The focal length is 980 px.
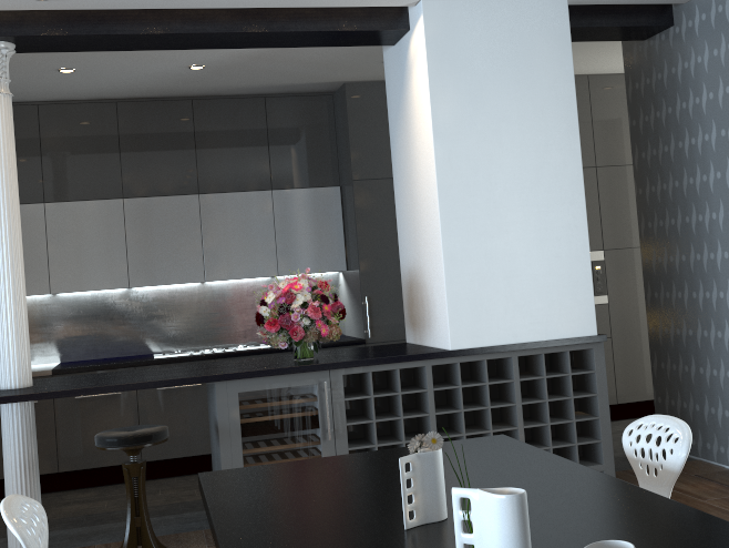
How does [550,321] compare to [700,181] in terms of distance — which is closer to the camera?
[550,321]

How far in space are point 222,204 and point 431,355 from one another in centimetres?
307

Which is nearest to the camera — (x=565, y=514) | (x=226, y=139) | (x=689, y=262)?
(x=565, y=514)

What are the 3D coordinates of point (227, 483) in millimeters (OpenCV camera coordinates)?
(-469, 716, 3424)

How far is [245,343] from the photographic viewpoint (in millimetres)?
8489

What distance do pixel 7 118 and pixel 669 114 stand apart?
165 inches

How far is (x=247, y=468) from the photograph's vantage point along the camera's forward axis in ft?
12.0

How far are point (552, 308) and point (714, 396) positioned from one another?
136 centimetres

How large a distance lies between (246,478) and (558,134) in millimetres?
3283

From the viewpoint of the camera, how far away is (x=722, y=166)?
599 cm

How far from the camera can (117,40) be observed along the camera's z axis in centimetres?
575

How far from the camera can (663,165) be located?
669 cm

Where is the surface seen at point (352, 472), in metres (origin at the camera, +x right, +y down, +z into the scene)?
(-0.04, 0.68, 3.43)

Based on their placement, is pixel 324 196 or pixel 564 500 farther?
pixel 324 196

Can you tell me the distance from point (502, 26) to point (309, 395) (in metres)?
2.46

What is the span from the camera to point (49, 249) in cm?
781

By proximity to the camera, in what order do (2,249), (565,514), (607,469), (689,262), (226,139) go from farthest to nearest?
(226,139), (689,262), (607,469), (2,249), (565,514)

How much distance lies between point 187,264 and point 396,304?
1.72 m

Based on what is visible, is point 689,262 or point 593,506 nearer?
point 593,506

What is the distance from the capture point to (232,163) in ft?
26.7

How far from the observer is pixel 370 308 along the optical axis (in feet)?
26.0

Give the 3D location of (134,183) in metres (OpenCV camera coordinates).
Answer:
(-1.85, -0.73, 7.96)

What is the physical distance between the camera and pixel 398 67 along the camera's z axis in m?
6.33
